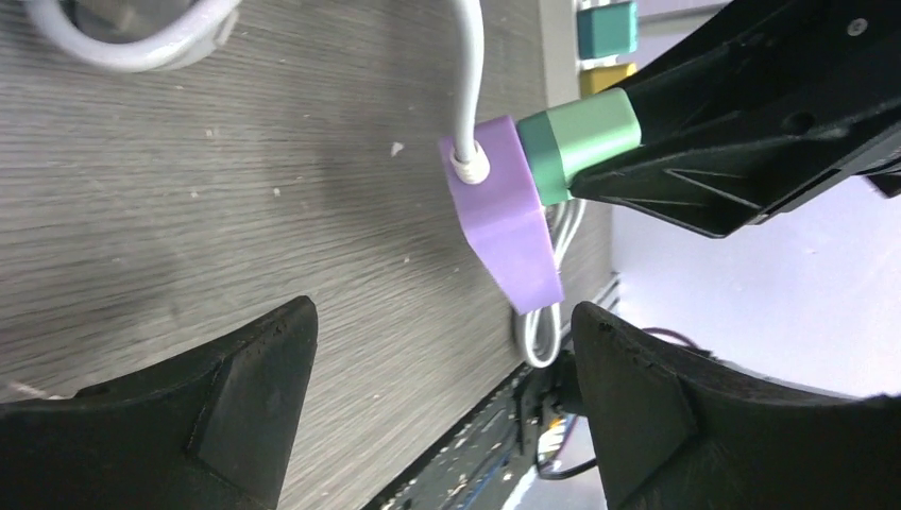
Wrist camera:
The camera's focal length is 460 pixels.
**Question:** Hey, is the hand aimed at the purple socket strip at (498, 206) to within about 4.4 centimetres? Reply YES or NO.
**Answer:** YES

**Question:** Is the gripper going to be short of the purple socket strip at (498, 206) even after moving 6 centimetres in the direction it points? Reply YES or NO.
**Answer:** NO

